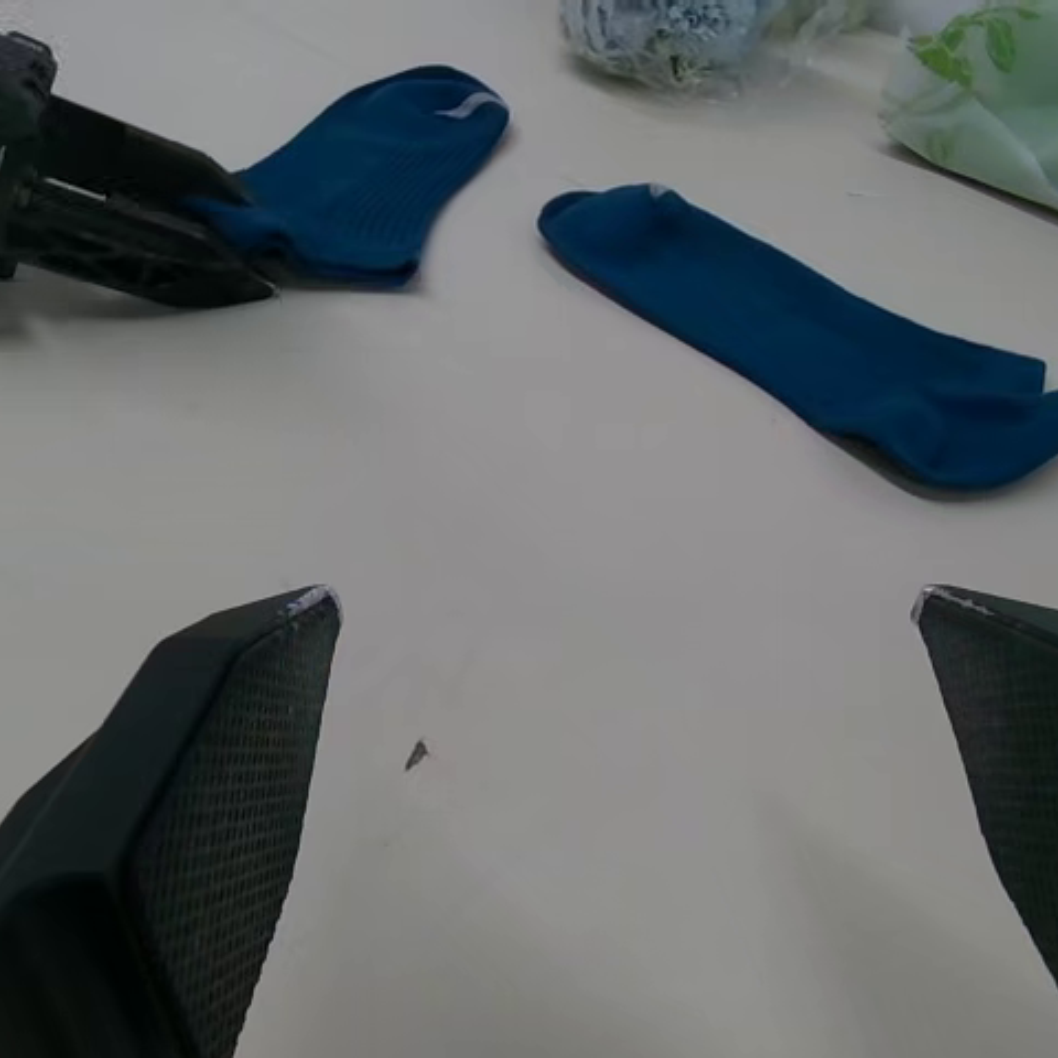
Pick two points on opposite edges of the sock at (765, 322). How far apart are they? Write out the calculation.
Real size ~ 20.0 cm
Edges: (541, 219), (1053, 456)
Size in the image = sqrt((1053 - 541)**2 + (456 - 219)**2) = 564 px
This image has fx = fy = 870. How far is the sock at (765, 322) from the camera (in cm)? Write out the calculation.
Depth = focal length * real size / size in the image = 870 * 20.0 / 564 = 30.9 cm
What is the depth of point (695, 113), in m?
0.462
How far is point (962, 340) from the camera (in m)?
0.317
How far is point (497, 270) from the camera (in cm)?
31.9
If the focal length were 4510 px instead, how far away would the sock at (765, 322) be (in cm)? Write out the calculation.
Depth = focal length * real size / size in the image = 4510 * 20.0 / 564 = 159.9 cm
